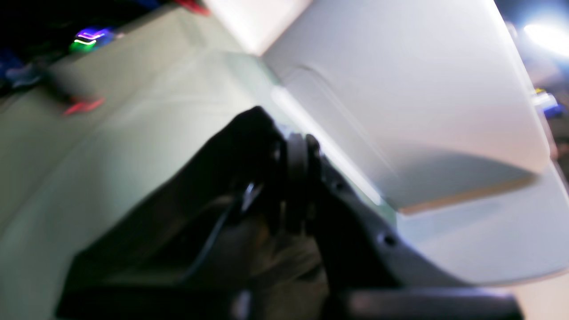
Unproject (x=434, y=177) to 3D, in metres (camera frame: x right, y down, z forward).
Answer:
(0.465, 0.047, 0.771)

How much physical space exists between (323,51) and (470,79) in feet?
1.118

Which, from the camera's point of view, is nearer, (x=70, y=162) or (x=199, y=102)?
(x=70, y=162)

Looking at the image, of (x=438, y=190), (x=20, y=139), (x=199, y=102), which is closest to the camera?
(x=20, y=139)

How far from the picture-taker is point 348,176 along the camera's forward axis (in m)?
0.759

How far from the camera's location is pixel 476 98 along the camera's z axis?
566 millimetres

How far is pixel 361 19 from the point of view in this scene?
517 millimetres

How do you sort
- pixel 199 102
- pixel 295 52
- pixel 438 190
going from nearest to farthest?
pixel 199 102 → pixel 295 52 → pixel 438 190

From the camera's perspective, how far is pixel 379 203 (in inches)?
33.11

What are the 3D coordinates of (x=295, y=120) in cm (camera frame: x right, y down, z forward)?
(1.7, -11.6, 66.4)

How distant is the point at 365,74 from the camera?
59.3 cm

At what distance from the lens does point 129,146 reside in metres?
0.353

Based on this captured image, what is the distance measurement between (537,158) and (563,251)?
24.2 cm

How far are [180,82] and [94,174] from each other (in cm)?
22.2

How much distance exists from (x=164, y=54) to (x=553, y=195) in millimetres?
1044

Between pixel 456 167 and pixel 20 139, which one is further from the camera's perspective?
pixel 456 167

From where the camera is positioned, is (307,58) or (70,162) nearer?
(70,162)

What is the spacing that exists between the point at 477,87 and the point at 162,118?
0.669 metres

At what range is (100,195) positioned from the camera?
12.13 inches

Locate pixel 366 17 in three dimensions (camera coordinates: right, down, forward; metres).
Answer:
(0.166, -0.310, 0.512)

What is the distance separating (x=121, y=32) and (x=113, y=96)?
5.09 inches

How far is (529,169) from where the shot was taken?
0.671 m

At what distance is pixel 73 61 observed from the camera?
344 mm
